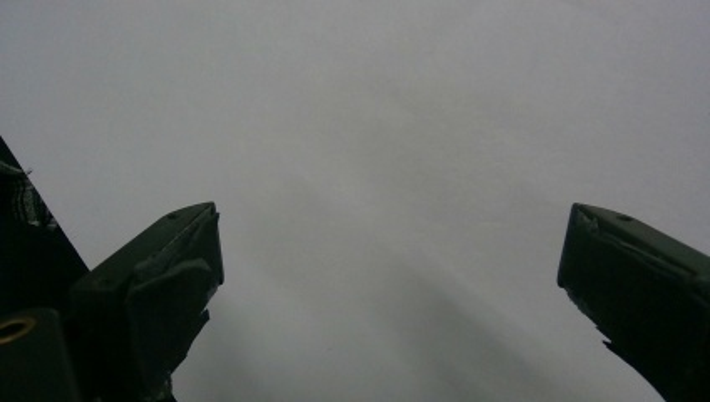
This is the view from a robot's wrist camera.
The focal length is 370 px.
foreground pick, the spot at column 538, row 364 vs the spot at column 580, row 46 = the spot at column 538, row 364
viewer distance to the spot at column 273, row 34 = 8.5 inches
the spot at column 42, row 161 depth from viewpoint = 7.5 inches
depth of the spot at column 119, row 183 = 7.0 inches
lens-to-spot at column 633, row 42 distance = 7.3 inches
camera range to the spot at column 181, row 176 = 6.9 inches
